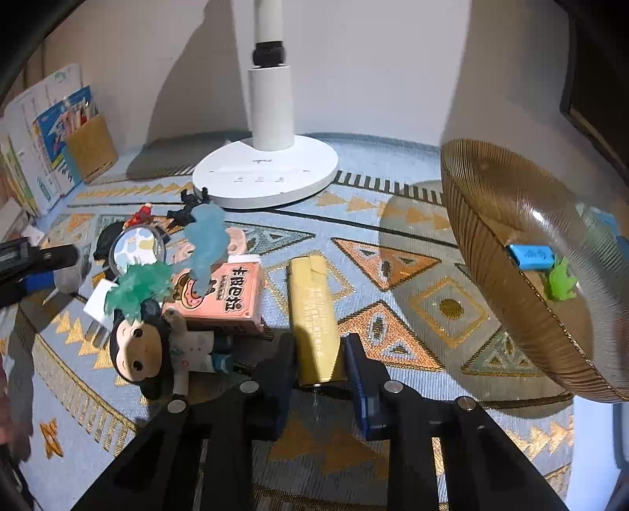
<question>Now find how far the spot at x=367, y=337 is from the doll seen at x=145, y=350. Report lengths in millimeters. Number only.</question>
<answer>117</answer>
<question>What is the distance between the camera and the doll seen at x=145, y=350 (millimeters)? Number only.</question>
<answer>88</answer>
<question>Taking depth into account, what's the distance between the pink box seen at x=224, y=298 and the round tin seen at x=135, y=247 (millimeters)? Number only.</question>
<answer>93</answer>
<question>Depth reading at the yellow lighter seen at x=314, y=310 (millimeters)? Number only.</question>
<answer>127</answer>
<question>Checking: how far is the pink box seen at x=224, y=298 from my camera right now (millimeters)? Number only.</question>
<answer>121</answer>
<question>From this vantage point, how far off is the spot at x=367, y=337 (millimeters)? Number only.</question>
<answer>132</answer>
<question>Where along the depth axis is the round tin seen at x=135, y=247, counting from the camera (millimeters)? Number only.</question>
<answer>141</answer>
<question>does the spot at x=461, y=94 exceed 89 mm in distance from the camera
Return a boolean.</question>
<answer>True</answer>
